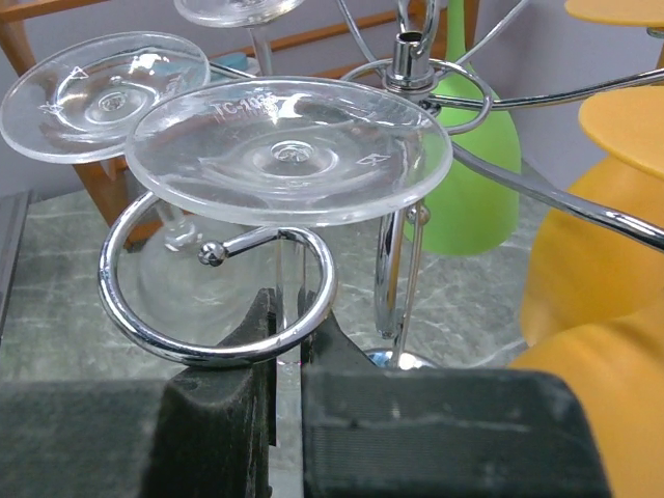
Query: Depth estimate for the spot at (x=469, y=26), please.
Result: Its depth is about 54.1 cm.
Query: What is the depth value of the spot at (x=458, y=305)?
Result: That's 48.3 cm.
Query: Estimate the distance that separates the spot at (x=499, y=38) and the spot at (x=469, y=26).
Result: Just about 12.0 cm.
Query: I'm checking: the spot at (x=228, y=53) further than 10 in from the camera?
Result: Yes
